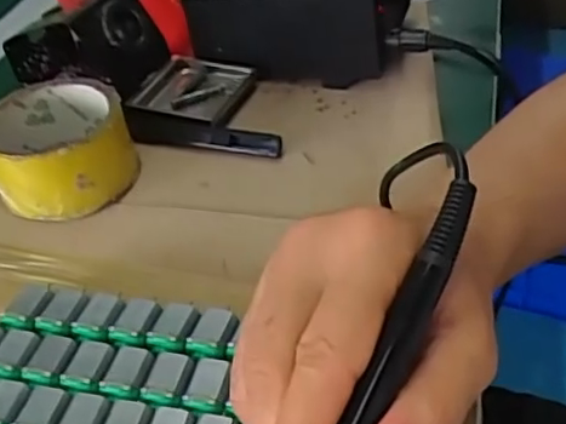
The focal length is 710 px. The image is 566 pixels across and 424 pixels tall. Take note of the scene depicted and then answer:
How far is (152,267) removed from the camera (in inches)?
15.05

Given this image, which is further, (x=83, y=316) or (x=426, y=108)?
(x=426, y=108)

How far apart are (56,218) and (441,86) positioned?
0.29m

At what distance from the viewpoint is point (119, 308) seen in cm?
34.4

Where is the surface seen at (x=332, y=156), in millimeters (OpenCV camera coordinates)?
(32, -35, 450)

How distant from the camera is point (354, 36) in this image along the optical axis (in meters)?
0.47

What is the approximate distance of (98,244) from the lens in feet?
1.31

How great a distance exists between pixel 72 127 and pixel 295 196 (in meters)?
0.17

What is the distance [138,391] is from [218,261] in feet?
0.31

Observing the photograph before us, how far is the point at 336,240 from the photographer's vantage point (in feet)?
0.80

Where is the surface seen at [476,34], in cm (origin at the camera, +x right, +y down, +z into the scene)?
(14.8, -13.5, 53.8)

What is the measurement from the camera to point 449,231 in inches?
9.31

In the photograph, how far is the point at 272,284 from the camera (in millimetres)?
248

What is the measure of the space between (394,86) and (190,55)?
0.15m

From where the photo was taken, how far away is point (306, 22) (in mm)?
465

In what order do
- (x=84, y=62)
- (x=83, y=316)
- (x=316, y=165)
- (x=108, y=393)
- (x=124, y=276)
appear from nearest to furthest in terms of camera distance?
1. (x=108, y=393)
2. (x=83, y=316)
3. (x=124, y=276)
4. (x=316, y=165)
5. (x=84, y=62)

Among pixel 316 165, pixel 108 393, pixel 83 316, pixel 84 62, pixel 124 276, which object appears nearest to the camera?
pixel 108 393

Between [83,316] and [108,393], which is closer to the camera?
[108,393]

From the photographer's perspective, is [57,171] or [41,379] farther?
[57,171]

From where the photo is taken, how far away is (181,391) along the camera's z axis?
1.006ft

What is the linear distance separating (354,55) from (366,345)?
29.9 cm

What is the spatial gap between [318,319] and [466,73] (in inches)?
13.69

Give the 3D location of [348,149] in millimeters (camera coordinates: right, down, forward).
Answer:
(42, -40, 457)
